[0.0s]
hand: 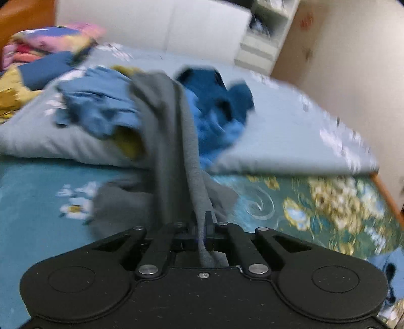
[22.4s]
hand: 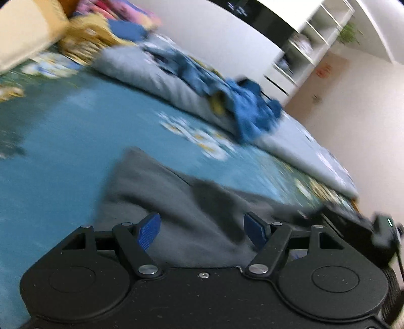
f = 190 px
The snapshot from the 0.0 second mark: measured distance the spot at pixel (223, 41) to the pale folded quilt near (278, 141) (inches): 53.1
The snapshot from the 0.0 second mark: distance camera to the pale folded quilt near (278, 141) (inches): 19.7
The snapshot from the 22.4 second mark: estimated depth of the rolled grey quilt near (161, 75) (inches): 18.0
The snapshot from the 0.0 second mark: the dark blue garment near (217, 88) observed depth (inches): 18.8
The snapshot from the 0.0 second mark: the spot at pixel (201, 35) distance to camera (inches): 51.6
